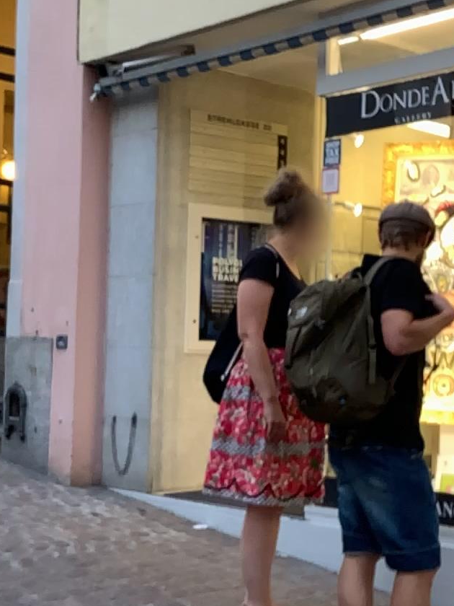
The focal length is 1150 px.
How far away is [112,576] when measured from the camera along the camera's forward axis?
479 centimetres

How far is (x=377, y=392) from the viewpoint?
12.0ft

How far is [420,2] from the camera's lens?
4785mm

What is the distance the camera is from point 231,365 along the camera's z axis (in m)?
4.38

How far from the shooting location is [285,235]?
4.42 metres

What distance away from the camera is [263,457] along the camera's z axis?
4.24 m

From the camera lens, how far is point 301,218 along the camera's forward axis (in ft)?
14.6
